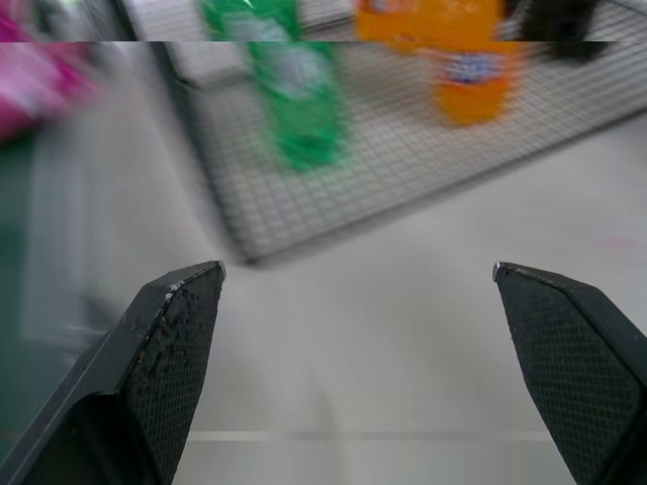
Is pixel (150, 318) or is pixel (466, 62) the farther one from the camera?
=> pixel (466, 62)
Let me know the depth of pixel (311, 393). Report lengths in m. Digits only.
=> 0.20
Camera distance of pixel (147, 393)? Report lengths in m. Digits only.
=> 0.06
Estimate the true distance between pixel (150, 318) and pixel (466, 62). Report lengths in m. Digits only.
=> 0.29
